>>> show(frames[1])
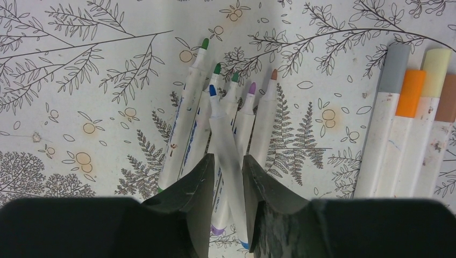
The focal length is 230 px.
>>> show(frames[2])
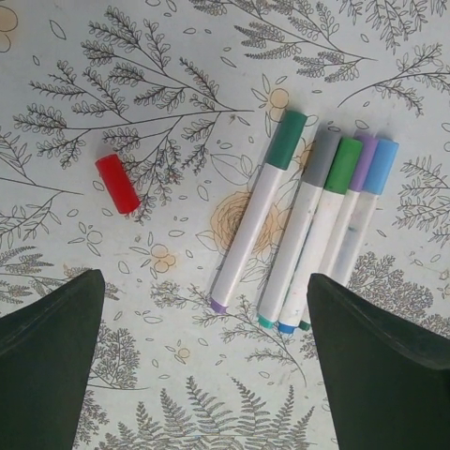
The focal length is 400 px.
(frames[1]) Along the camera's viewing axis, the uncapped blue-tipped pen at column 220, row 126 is 13.6cm out.
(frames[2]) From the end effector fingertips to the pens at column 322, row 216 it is 10.5cm.
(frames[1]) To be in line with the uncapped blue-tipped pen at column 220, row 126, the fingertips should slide 0.5cm left.
